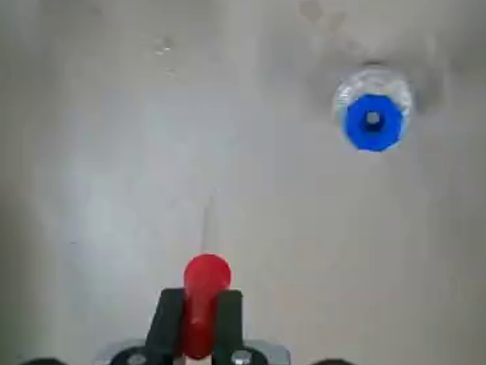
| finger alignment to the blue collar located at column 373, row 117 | 3.8 inches to the right, 1.8 inches up |
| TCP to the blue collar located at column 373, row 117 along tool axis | 6.9 inches |
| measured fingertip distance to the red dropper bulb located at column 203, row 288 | 0.4 inches |
